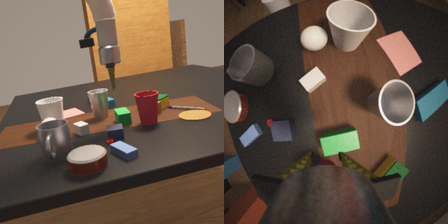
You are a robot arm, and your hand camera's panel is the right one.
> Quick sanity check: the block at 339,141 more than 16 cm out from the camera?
Yes.
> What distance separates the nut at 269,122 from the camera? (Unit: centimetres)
Along the camera's viewing axis, the nut at 269,122 is 22.5 cm out.
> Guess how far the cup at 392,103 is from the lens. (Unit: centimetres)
The scene depth at the cup at 392,103 is 20.6 cm.
